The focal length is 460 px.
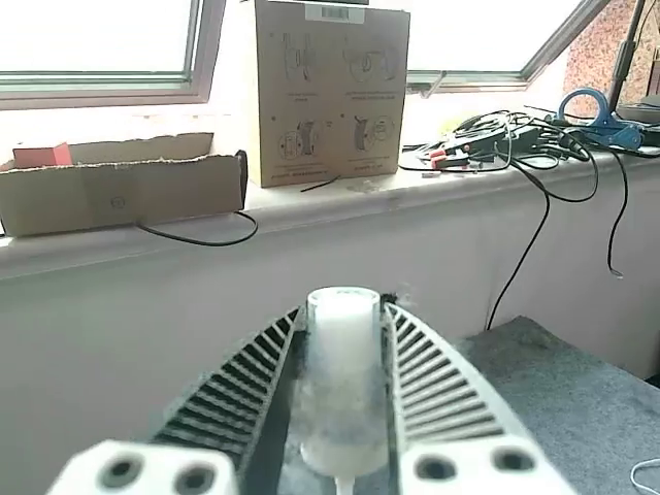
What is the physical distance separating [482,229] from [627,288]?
497mm

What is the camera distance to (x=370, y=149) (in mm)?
572

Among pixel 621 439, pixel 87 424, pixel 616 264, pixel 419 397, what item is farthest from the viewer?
pixel 616 264

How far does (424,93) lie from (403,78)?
0.431 meters

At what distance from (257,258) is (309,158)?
0.133 m

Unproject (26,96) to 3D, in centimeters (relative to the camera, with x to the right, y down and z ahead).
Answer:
(-39.4, -19.6, 60.7)

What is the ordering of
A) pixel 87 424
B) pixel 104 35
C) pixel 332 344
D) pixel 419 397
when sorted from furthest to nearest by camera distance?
pixel 104 35 > pixel 87 424 > pixel 332 344 > pixel 419 397

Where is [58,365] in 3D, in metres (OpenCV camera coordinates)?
(-0.241, 0.106, 0.417)

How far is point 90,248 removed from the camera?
0.376 metres

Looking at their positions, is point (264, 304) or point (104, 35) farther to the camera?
point (104, 35)

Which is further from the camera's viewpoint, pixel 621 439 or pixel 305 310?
pixel 621 439

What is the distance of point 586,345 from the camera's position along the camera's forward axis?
935mm

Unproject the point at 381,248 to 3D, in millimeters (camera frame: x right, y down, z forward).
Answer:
(64, 1, 577)

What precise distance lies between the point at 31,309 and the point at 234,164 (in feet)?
0.683

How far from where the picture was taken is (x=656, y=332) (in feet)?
3.607

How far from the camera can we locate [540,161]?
711 mm

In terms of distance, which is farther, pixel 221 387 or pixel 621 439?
pixel 621 439

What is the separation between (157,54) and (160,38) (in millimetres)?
22

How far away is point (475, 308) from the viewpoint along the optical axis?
0.718m

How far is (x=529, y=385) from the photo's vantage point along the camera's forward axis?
620 millimetres

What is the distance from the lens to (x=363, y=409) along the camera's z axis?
0.405 ft

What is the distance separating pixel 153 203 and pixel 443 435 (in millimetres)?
349

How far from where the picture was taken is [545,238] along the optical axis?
2.467 feet
